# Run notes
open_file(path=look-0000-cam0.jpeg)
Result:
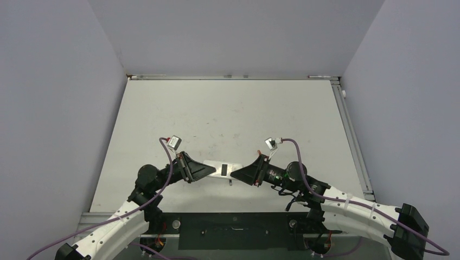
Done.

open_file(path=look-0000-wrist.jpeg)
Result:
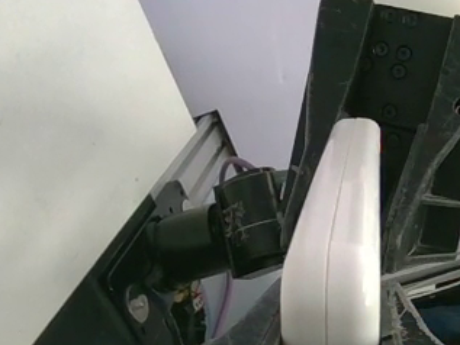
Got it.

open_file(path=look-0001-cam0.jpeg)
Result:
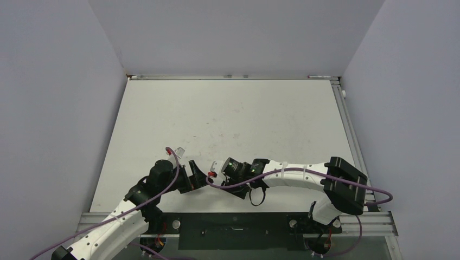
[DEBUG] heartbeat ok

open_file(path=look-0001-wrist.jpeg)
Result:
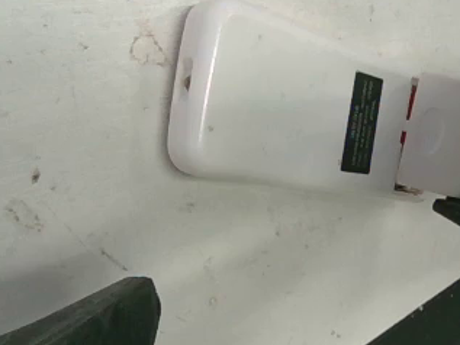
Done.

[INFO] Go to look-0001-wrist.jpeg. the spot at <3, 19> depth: 17.3 centimeters
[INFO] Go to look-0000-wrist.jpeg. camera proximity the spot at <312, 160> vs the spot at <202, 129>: the spot at <312, 160>
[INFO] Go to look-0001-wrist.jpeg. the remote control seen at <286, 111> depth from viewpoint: 21.1 centimeters
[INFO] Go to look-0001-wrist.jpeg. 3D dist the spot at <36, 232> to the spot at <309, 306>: 11.7 centimeters
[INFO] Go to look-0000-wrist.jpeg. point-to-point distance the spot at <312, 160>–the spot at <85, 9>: 44.0 centimeters
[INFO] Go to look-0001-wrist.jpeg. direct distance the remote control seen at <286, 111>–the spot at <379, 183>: 5.8 centimeters
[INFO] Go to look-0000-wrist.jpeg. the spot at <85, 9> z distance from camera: 61.0 centimeters
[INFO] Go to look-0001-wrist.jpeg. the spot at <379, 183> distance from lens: 24.5 centimeters
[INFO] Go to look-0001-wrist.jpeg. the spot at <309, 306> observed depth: 25.5 centimeters
